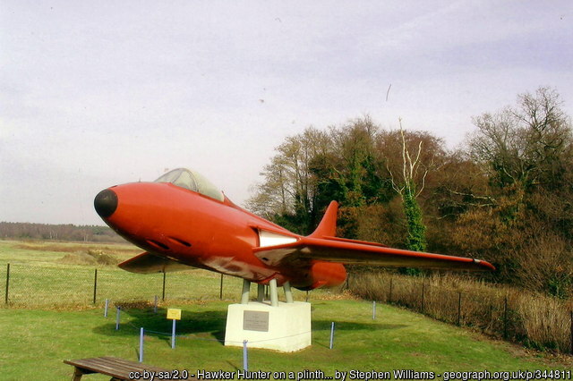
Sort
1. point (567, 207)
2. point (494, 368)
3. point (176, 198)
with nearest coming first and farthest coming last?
1. point (176, 198)
2. point (494, 368)
3. point (567, 207)

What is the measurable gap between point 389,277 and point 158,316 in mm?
12502

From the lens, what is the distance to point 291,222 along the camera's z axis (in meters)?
41.1

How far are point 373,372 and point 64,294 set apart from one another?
19128mm

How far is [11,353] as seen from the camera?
1036 cm

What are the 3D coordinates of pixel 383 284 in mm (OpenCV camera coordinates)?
(4947, 4810, 24328)

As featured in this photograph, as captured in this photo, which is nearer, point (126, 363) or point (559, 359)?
point (126, 363)

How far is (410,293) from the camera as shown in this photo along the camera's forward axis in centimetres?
2177

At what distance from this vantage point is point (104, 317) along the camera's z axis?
52.0 feet

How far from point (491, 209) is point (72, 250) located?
1913 inches

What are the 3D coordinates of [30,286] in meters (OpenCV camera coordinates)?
(-14.65, 5.52, 27.38)

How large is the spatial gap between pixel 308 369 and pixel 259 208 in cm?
3216

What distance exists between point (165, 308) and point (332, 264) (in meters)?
8.52

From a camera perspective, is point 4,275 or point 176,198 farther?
point 4,275

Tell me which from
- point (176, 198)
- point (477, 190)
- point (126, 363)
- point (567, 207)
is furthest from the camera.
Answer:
point (477, 190)

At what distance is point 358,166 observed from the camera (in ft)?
116

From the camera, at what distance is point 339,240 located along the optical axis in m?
14.0

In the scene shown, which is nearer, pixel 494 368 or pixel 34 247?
pixel 494 368

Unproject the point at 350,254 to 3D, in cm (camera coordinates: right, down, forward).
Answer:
(148, 148, 1104)

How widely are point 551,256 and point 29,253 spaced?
57356mm

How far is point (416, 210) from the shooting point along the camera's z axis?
2864cm

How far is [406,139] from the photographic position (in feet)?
141

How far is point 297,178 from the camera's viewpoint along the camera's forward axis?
135 feet
